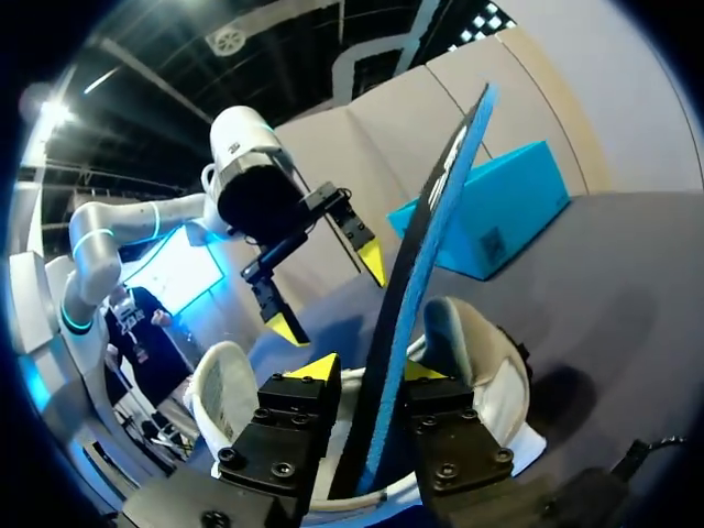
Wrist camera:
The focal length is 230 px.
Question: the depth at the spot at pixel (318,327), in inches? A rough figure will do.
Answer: 23 inches.

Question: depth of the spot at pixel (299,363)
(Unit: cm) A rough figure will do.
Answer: Depth: 43 centimeters.

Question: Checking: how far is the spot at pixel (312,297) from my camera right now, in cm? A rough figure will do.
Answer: It's about 184 centimeters away.

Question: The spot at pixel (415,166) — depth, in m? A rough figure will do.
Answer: Roughly 1.73 meters from the viewpoint.

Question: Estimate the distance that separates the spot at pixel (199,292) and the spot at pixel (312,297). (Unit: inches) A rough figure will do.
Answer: Close to 41 inches.

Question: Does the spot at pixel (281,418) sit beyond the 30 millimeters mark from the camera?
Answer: Yes

